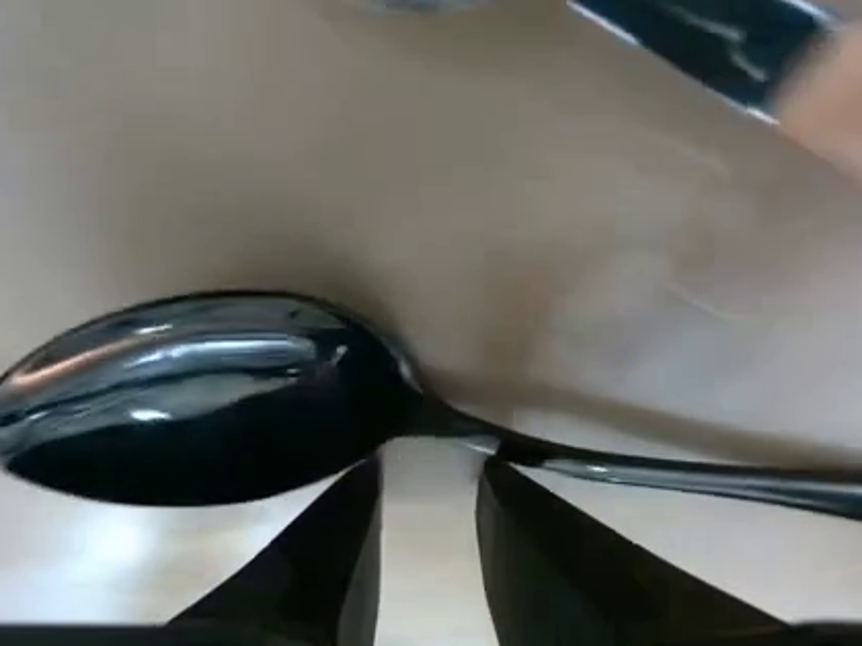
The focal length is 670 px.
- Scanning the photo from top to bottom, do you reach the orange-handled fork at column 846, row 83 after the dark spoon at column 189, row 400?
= no
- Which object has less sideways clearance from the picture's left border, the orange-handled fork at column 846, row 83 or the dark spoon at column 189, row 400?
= the dark spoon
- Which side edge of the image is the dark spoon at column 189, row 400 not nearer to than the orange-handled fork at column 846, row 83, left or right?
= right
